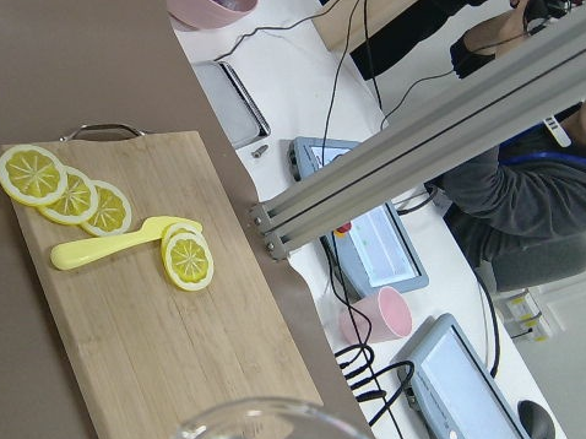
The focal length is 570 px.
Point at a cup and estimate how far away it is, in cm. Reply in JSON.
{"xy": [385, 309], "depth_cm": 80.3}
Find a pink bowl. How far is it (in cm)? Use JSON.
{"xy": [189, 5], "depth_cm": 86.3}
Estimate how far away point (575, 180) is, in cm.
122.3
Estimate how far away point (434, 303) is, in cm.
105.2
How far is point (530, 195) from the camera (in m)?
1.195
